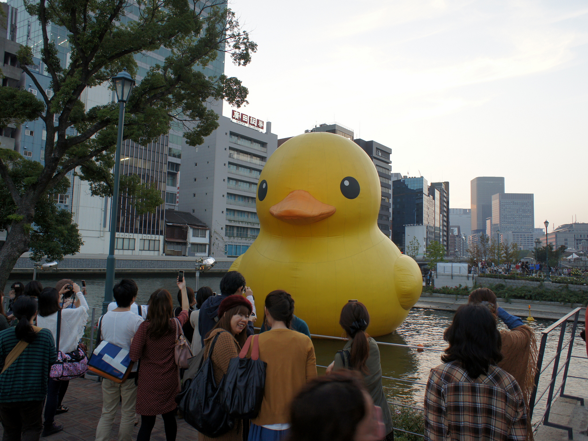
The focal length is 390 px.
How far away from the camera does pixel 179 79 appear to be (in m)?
12.1

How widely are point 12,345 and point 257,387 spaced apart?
99.5 inches

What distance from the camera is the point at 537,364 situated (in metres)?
3.60

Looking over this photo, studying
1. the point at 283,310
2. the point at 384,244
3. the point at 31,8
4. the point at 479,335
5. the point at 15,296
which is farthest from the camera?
the point at 31,8

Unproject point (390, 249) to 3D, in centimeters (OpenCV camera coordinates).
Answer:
(230, 69, 926)

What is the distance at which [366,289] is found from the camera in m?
8.21

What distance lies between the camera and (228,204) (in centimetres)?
6156

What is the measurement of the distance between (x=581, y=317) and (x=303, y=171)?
1328 cm

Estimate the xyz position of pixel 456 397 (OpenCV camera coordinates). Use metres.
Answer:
(0.94, 1.03, 2.25)

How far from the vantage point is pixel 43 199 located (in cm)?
1299

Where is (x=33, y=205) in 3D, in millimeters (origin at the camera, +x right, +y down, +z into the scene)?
(-7653, -437, 11310)

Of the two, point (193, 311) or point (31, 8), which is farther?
point (31, 8)

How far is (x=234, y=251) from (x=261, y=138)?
1943 centimetres

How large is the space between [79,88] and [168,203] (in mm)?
50706

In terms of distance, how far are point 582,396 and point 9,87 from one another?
14819mm

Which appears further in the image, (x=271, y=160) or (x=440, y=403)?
(x=271, y=160)

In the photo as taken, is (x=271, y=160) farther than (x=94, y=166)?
No

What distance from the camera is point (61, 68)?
12094mm

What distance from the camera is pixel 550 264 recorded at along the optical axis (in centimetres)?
5269

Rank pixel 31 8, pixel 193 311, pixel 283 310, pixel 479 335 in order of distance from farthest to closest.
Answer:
pixel 31 8
pixel 193 311
pixel 283 310
pixel 479 335

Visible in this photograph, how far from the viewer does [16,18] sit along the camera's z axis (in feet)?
184

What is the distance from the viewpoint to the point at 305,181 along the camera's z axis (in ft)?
27.7

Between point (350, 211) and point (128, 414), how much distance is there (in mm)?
5950
